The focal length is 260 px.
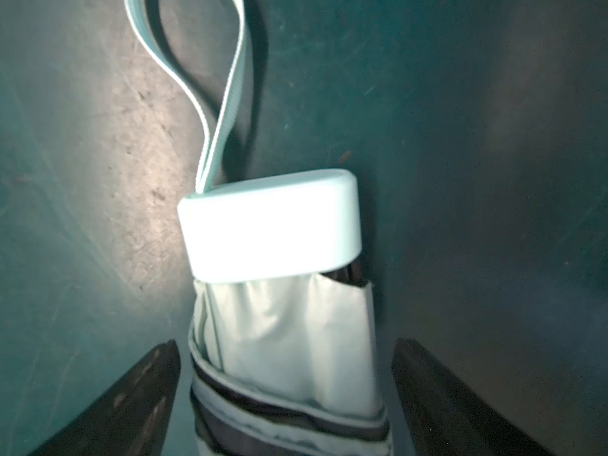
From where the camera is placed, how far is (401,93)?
0.293 ft

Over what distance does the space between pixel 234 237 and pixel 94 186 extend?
0.063 m

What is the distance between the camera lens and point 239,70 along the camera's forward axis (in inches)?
3.15

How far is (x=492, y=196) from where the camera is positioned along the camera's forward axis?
103mm

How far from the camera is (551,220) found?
108 millimetres

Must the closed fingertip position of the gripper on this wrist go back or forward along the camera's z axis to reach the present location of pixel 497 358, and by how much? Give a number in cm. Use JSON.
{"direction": "forward", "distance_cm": 2.7}

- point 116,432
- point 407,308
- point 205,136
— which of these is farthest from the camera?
point 407,308

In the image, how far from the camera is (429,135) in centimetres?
9.4

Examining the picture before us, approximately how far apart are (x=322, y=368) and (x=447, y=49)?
4.09 inches

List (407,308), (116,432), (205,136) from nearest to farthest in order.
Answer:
(116,432) < (205,136) < (407,308)

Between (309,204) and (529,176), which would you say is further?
(529,176)

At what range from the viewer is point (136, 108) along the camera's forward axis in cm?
8.2

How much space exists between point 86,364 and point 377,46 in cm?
16.6

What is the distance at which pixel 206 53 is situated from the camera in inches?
3.15

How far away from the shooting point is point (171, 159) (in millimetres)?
88

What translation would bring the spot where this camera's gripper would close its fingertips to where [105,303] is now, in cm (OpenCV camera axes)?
(-7.5, -1.7, 0.3)

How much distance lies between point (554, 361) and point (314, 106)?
148 mm

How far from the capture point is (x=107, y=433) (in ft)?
0.192

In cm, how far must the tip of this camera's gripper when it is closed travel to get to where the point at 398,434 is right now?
7.8

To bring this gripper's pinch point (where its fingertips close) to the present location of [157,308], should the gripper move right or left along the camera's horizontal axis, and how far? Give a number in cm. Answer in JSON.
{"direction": "left", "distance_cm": 5.3}

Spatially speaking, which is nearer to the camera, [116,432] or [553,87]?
[116,432]

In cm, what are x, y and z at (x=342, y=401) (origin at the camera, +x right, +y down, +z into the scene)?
(1.1, 4.9, 8.2)

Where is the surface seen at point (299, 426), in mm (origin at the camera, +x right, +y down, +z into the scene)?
(-2, 56, 80)

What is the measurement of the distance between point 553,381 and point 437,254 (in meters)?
0.085

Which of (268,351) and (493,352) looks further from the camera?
(493,352)

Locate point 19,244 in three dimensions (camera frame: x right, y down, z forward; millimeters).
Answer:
(-111, 6, 90)

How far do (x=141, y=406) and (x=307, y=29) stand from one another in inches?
4.75
